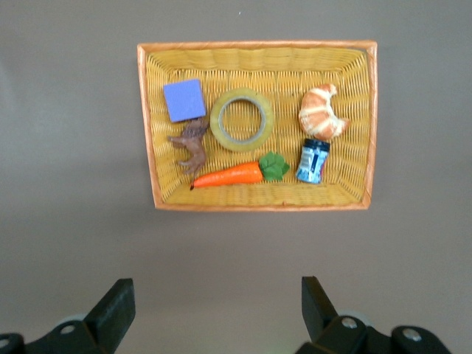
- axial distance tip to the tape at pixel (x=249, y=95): 36 centimeters
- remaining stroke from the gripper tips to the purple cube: 33 centimeters
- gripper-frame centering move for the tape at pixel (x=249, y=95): 3 centimeters right; 16 centimeters up
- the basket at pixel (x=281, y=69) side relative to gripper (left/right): Right
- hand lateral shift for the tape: 3 centimeters right
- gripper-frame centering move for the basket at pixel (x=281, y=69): 9 centimeters right; 21 centimeters up
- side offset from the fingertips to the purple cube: 7 centimeters left
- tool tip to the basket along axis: 38 centimeters
